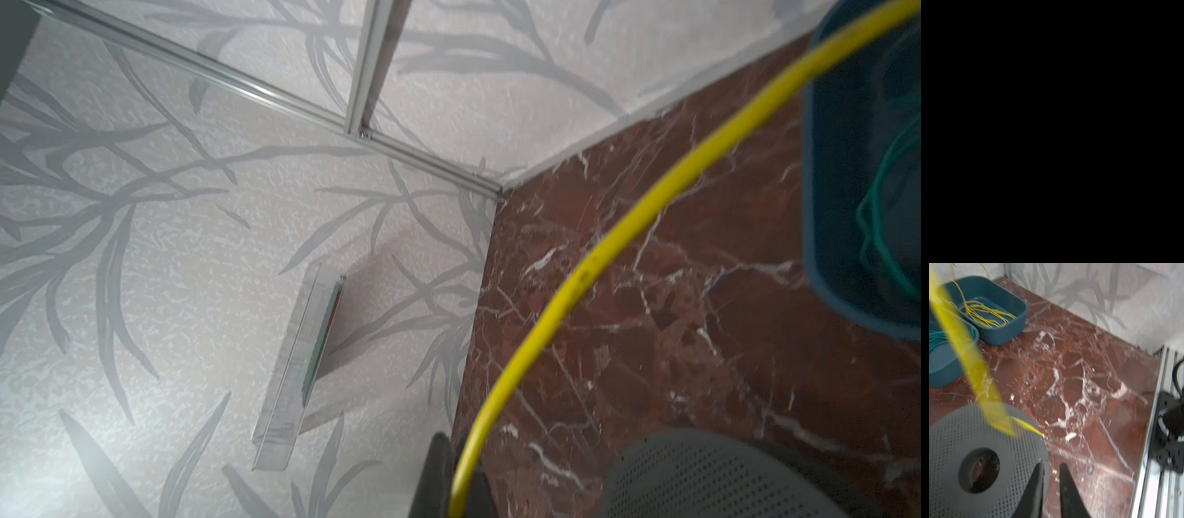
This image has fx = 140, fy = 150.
(1) What is the distance that the fingertips are from the grey perforated spool @ column 940, row 439, in centimetres? Answer in JSON.
Solution: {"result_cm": 20.5}
